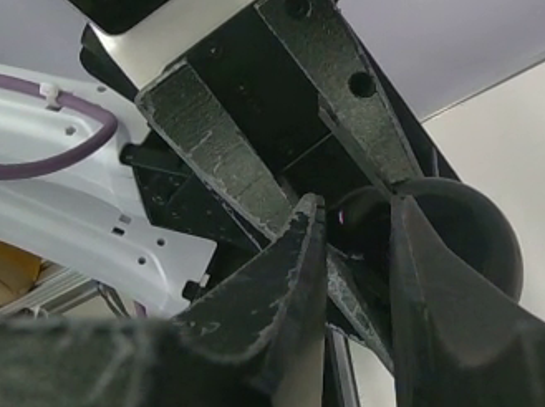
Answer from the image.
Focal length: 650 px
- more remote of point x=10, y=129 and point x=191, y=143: point x=10, y=129
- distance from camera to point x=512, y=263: 0.14m
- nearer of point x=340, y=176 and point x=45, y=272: point x=340, y=176
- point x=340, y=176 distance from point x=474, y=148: 0.44m
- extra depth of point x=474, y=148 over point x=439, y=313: 0.54m
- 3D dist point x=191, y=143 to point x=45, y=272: 0.77m
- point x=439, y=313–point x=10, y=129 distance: 0.34m
